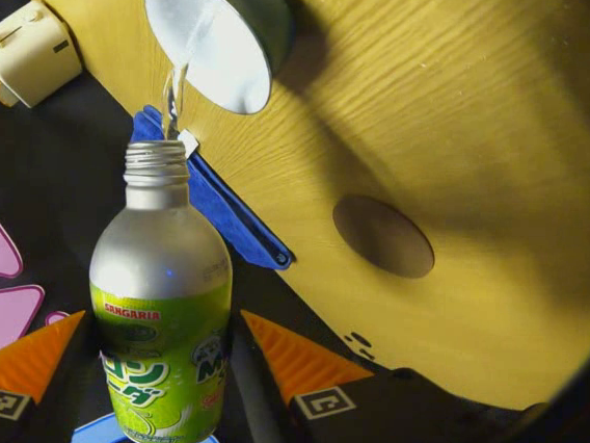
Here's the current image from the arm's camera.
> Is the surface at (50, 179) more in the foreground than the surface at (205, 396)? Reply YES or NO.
NO
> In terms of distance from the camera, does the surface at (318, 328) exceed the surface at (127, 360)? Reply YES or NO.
YES
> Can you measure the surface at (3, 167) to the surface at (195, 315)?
The actual distance between the surface at (3, 167) and the surface at (195, 315) is close to 578 millimetres.
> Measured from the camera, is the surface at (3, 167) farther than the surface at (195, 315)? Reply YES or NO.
YES
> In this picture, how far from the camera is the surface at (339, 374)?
Relative to the camera, the surface at (339, 374) sits at a depth of 95 millimetres.
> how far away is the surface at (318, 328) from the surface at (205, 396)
distance from the surface at (205, 396) to the surface at (318, 328) is roughly 556 millimetres
